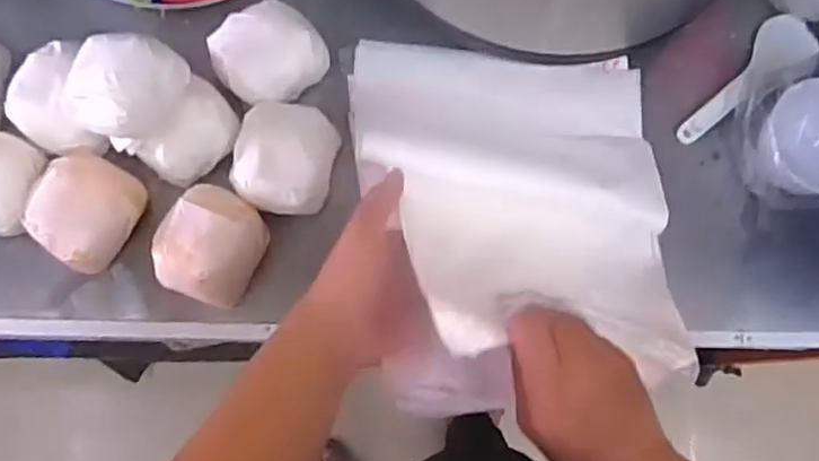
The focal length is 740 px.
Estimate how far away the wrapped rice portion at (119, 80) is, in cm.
53.7
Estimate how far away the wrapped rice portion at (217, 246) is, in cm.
57.3
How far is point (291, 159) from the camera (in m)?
0.565
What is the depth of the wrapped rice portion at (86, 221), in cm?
56.8
